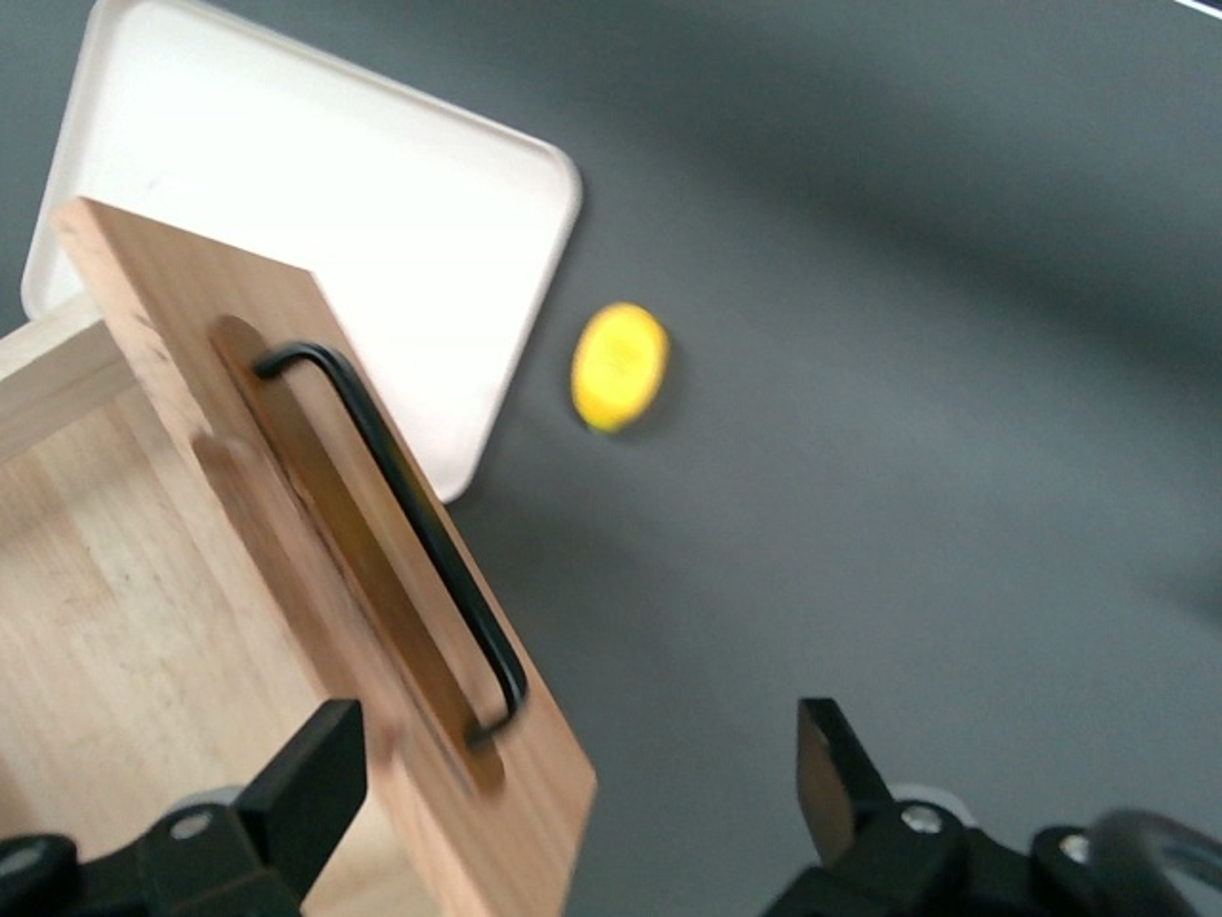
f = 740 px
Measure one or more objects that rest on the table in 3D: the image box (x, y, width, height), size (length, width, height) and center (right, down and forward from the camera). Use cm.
yellow lemon: [571, 302, 97, 130], [8.3, 5.9, 4.2], [0.6, -6.2, 50.6] cm

